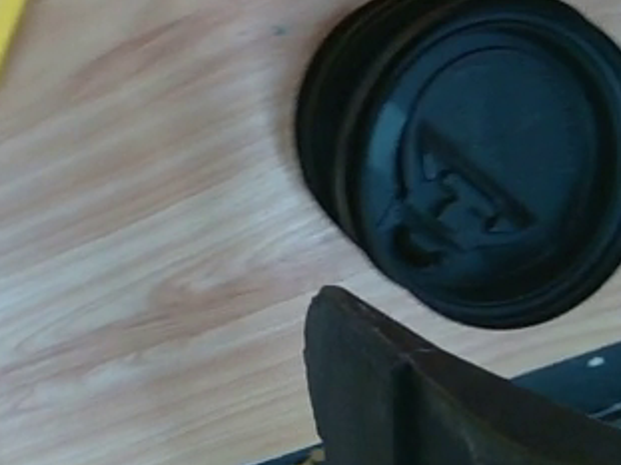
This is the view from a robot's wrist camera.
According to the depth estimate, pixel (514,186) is 268 mm from the camera.
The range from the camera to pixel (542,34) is 257 mm.
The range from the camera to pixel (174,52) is 301 mm.
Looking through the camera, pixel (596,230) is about 270 mm away.
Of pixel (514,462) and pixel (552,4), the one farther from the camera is pixel (552,4).
